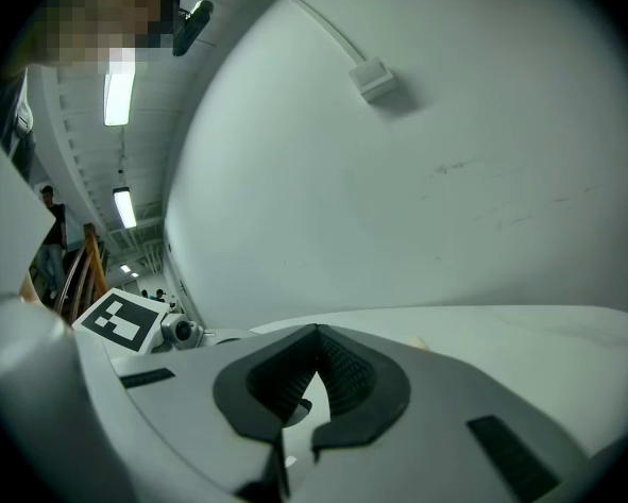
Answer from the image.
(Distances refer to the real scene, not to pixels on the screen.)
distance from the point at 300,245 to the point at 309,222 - 92 millimeters
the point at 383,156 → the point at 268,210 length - 436 millimeters
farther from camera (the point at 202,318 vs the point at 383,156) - the point at 202,318
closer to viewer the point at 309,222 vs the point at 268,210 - the point at 309,222
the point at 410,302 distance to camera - 386 millimeters
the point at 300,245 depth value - 553 millimeters
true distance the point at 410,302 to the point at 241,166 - 804 millimeters
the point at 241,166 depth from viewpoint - 619 millimeters
